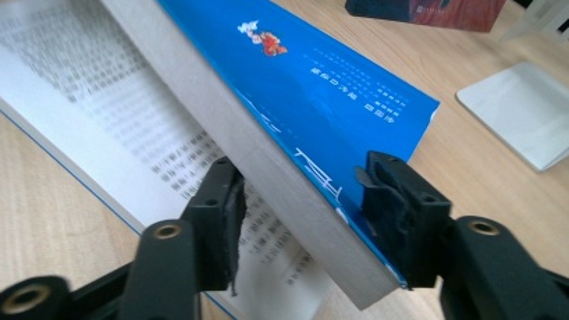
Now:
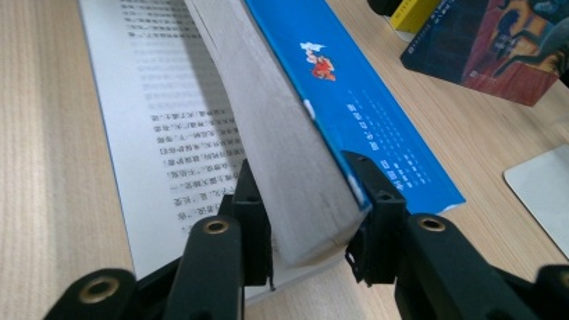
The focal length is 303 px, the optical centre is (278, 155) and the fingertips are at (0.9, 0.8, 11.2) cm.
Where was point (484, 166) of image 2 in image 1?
[436, 89]
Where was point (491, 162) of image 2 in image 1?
[444, 85]
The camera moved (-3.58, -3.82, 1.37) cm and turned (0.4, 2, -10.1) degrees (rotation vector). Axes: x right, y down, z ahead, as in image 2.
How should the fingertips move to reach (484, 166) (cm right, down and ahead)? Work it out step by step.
Same point in image 1: (436, 89)
Lens distortion: small
With the camera's turn undone = (436, 89) rotated by (-0.4, -2, 10.1) degrees = (431, 120)
Parallax in x = 431 − 484 = -53 px
Pixels from centre = 431 − 278 = 153 px
Depth = (focal length × move right − pixels from centre × move ahead) / parallax = (303 × (-3.58) − 153 × 1.37) / (-53) = (-1084.74 − 209.61) / (-53) = -1294.35 / (-53) = 24.4 cm
Right of the camera ≈ 16.8 cm
Down from the camera ≈ 0.9 cm
Offset = (right, down, depth) − fingertips = (16.8, 0.9, 24.4) − (0.9, 0.8, 11.2) = (15.9, 0.1, 13.2) cm
Would closing now pinch that exact spot? no
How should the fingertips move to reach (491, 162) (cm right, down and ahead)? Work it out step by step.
Same point in image 1: (444, 85)
Lens distortion: small
With the camera's turn undone = (444, 85) rotated by (-0.4, -2, 10.1) degrees = (440, 117)
Parallax in x = 440 − 491 = -51 px
Pixels from centre = 440 − 278 = 162 px
Depth = (focal length × move right − pixels from centre × move ahead) / parallax = (303 × (-3.58) − 162 × 1.37) / (-51) = (-1084.74 − 221.94) / (-51) = -1306.68 / (-51) = 25.6 cm
Right of the camera ≈ 18.3 cm
Down from the camera ≈ 0.6 cm
Offset = (right, down, depth) − fingertips = (18.3, 0.6, 25.6) − (0.9, 0.8, 11.2) = (17.4, -0.2, 14.4) cm
Would closing now pinch that exact spot? no
